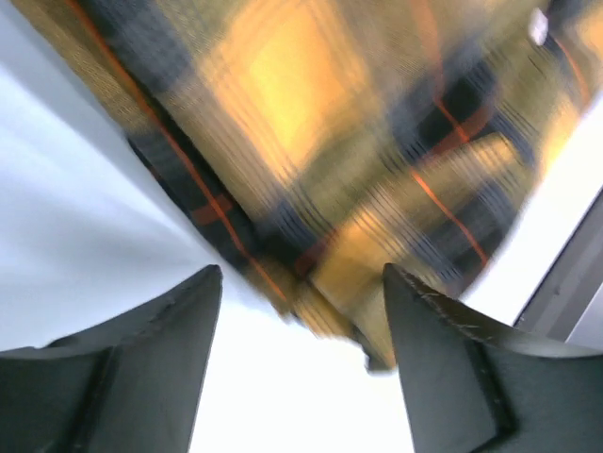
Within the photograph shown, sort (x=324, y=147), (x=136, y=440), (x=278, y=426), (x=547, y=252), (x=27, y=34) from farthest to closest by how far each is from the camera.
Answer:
(x=547, y=252) → (x=278, y=426) → (x=324, y=147) → (x=27, y=34) → (x=136, y=440)

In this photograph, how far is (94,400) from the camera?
60mm

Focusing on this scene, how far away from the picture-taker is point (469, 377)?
7.0 cm

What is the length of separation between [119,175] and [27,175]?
0.027 meters

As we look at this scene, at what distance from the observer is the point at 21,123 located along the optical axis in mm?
118

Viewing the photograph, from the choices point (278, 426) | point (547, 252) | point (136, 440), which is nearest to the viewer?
point (136, 440)

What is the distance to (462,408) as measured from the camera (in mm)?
74

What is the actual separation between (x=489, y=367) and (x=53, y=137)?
0.462ft

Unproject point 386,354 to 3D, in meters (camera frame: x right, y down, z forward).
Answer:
(0.041, 0.062, 0.178)

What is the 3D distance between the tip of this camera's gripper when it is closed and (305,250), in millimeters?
18

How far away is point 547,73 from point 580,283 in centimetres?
29.8

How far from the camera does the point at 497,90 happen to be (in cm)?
17.4

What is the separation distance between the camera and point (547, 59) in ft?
0.610

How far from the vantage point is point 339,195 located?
0.161 metres

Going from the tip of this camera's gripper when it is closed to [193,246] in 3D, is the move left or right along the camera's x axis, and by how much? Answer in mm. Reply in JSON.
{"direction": "left", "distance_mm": 45}

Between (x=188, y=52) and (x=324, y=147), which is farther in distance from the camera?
(x=324, y=147)

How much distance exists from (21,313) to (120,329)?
0.260 ft

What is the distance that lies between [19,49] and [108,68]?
26 millimetres

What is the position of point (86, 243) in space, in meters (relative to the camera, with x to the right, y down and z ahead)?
(-0.080, 0.006, 0.137)

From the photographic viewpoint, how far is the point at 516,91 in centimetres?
18.0

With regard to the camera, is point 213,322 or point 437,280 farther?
point 437,280

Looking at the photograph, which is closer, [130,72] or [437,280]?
[130,72]

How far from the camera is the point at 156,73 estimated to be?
0.378 ft

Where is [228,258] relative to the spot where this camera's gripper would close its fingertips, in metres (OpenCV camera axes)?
(-0.031, -0.004, 0.015)

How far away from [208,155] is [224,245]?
0.042 meters

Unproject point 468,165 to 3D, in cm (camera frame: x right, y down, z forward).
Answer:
(7.8, -2.8, 17.3)

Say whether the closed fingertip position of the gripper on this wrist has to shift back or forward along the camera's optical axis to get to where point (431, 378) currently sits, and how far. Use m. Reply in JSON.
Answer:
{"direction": "back", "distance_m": 0.057}
